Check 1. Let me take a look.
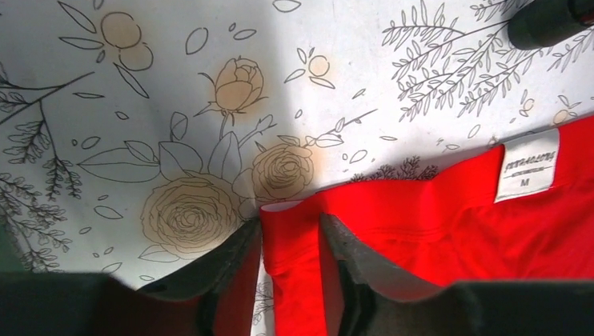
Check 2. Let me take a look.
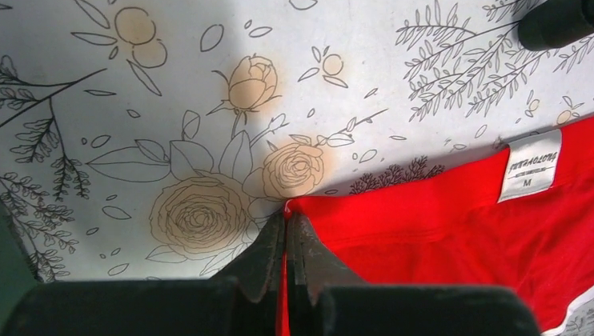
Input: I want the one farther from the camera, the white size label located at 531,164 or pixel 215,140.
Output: the white size label located at 531,164
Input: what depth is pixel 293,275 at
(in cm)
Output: 8.0 cm
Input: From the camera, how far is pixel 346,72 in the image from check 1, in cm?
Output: 12.9 cm
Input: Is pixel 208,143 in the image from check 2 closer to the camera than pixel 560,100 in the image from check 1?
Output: yes
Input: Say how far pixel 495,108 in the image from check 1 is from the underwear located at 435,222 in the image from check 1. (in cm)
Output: 6.1 cm
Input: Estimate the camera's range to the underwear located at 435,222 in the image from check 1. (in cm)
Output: 17.2 cm
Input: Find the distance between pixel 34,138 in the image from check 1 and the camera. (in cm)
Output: 10.7 cm
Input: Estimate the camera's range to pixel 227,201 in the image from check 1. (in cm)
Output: 14.0 cm
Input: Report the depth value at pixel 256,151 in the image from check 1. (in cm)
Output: 13.3 cm
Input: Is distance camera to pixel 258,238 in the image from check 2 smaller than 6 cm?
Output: no
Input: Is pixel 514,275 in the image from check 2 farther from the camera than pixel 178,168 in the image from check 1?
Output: yes
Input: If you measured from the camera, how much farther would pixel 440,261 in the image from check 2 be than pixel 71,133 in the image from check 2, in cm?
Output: 8.4 cm
